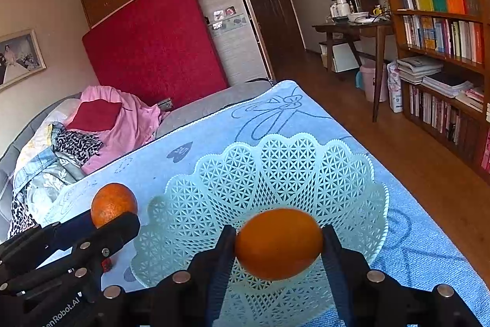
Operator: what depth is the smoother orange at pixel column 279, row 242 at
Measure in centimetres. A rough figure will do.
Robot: Approx. 10 centimetres
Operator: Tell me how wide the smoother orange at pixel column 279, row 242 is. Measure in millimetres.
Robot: Approx. 41 millimetres
